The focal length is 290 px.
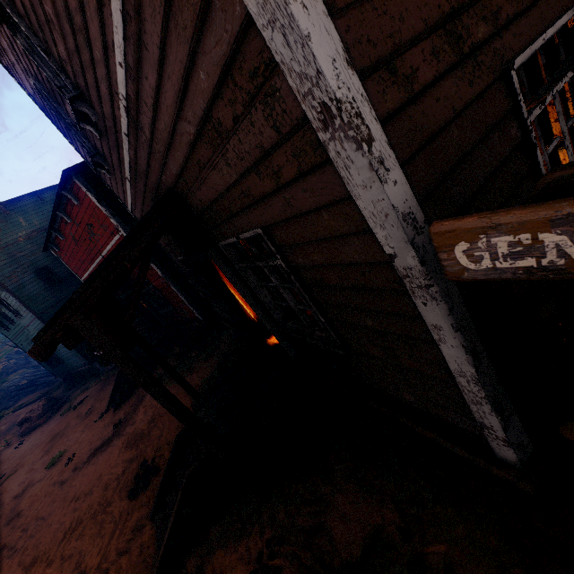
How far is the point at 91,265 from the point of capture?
42.1 feet

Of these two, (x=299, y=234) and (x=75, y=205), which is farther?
(x=75, y=205)

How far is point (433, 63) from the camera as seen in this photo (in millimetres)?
1459

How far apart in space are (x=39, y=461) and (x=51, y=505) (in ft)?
16.9

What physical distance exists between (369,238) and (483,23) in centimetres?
140

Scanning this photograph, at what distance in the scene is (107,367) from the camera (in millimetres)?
3678

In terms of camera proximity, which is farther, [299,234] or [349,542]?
[349,542]

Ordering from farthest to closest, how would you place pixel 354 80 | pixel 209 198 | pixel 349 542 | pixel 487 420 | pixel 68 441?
pixel 68 441 → pixel 349 542 → pixel 209 198 → pixel 487 420 → pixel 354 80

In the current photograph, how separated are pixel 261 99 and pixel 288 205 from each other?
0.66m

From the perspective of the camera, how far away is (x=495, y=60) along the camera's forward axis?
1.72m

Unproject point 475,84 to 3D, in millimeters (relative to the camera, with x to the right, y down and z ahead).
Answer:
(1072, -1149, 1630)

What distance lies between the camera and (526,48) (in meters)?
1.85

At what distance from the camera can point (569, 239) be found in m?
0.85

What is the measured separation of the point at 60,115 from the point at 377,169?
24.0ft

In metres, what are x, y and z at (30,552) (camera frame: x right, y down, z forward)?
(-6.12, 6.31, 6.83)

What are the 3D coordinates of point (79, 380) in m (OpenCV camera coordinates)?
(-15.40, 6.95, 21.28)

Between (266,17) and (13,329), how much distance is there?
86.6 ft

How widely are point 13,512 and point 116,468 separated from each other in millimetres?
4940

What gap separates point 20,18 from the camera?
3.38m

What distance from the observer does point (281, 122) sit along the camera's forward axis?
1476 millimetres

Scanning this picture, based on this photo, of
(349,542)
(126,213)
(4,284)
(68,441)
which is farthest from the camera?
(4,284)

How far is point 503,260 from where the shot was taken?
3.29 feet

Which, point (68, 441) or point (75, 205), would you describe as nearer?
point (75, 205)
